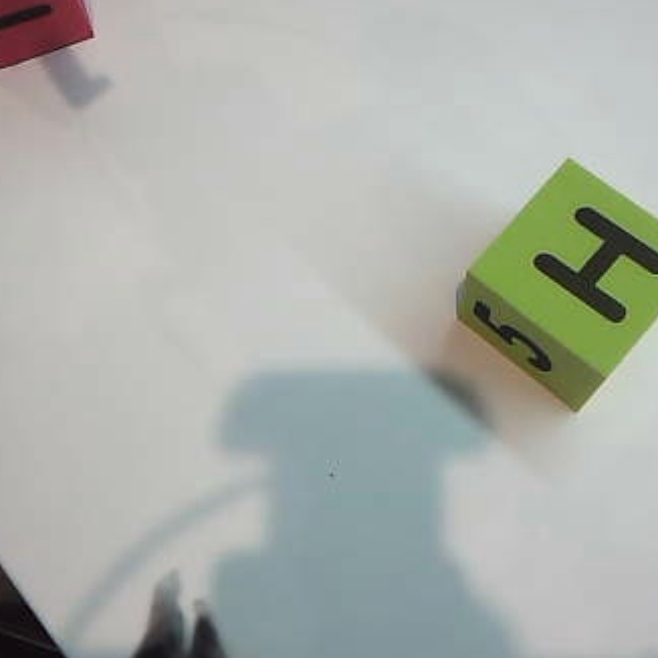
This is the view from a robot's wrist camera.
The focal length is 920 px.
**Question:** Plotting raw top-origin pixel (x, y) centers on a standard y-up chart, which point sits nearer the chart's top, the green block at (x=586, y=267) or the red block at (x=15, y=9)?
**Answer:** The green block

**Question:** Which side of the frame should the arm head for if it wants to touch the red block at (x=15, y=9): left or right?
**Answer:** Left

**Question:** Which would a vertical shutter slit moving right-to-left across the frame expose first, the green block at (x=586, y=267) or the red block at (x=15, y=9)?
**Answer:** The green block

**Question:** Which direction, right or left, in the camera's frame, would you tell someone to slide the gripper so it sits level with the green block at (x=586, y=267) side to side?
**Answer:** Right

